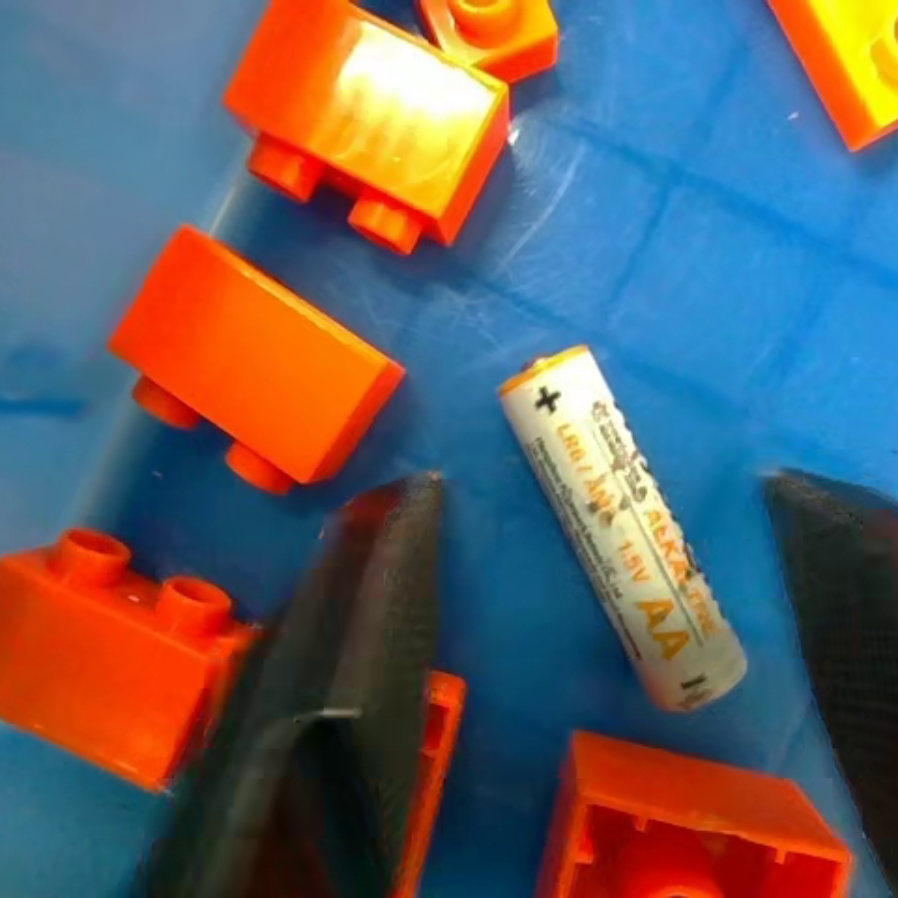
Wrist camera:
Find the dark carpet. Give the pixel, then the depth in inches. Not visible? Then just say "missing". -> missing
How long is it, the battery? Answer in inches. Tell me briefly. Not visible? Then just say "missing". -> Probably 2 inches.
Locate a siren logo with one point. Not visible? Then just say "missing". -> missing
